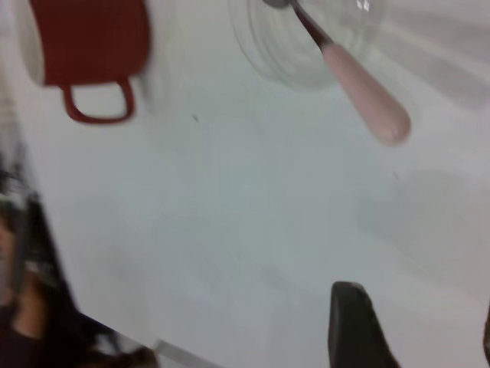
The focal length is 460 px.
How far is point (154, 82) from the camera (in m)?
0.400
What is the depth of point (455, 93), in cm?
18.7
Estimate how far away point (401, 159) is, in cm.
21.8
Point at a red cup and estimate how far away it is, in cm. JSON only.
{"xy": [77, 42], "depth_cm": 34.2}
